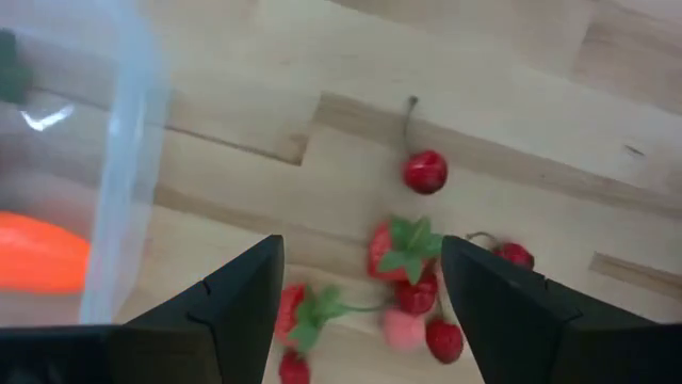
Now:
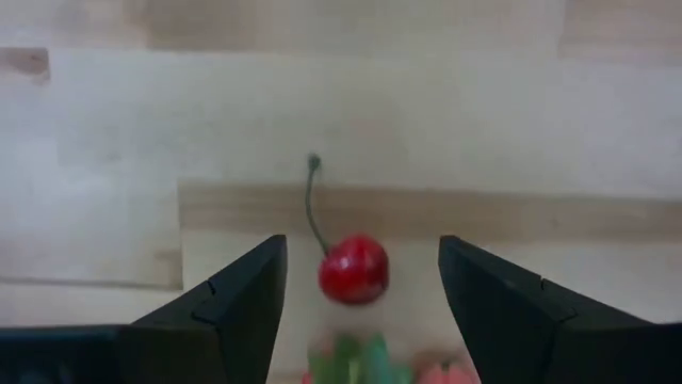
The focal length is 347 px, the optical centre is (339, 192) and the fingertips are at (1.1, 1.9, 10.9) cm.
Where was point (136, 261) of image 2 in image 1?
[275, 137]
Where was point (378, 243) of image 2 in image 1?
[444, 159]
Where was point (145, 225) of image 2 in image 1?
[289, 114]
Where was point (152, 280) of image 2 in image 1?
[281, 153]
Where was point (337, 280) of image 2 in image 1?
[414, 174]
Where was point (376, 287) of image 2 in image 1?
[435, 185]
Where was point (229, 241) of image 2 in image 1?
[343, 139]
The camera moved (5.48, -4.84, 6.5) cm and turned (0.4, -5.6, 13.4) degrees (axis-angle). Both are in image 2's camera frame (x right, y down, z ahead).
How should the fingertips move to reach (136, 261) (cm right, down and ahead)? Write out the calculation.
In image 1: (275, 137)
Lens distortion: small
Without the rotation = (275, 137) rotated by (-0.4, 5.6, -13.4) degrees = (299, 152)
Disparity in x = 299 - 136 = 163 px
Pixels from centre = 299 - 339 = -40 px
Depth = (focal length * move right - pixels from centre * move ahead) / disparity = (347 * 5.48 - (-40) * 6.5) / 163 = (1901.56 - (-260)) / 163 = 2161.56 / 163 = 13.3 cm
Right of the camera = (x - centre x) * depth / focal length = (136 - 339) * 13.3 / 347 = -7.8 cm
Down from the camera = (y - centre y) * depth / focal length = (261 - 192) * 13.3 / 347 = 2.6 cm
From the fingertips = (right, down, depth) - fingertips = (-7.8, 2.6, 13.3) - (1.1, 1.9, 10.9) = (-8.9, 0.7, 2.4) cm
Would closing now pinch that exact spot? no
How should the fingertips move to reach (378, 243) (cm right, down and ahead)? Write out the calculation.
In image 1: (444, 159)
Lens distortion: small
Without the rotation = (444, 159) rotated by (-0.4, 5.6, -13.4) degrees = (471, 132)
Disparity in y = 132 - 243 = -111 px
Pixels from centre = 132 - 192 = -60 px
Depth = (focal length * move down - pixels from centre * move ahead) / disparity = (347 * (-4.84) - (-60) * 6.5) / (-111) = (-1679.48 - (-390)) / (-111) = -1289.48 / (-111) = 11.6 cm
Right of the camera = (x - centre x) * depth / focal length = (378 - 339) * 11.6 / 347 = 1.3 cm
Down from the camera = (y - centre y) * depth / focal length = (243 - 192) * 11.6 / 347 = 1.7 cm
From the fingertips = (right, down, depth) - fingertips = (1.3, 1.7, 11.6) - (1.1, 1.9, 10.9) = (0.2, -0.2, 0.7) cm
Would closing now pinch that exact spot? maybe
